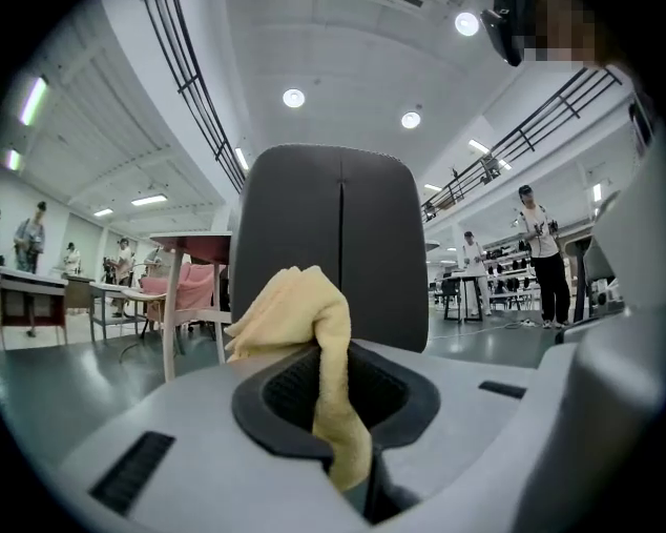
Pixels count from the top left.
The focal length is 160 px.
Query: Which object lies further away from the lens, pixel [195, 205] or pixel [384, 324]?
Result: pixel [195, 205]
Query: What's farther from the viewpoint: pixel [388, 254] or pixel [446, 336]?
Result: pixel [446, 336]
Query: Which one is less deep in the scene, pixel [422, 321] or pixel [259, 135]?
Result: pixel [422, 321]
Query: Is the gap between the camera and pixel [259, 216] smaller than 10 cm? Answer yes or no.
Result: no
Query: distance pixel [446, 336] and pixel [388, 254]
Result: roughly 204.5 cm
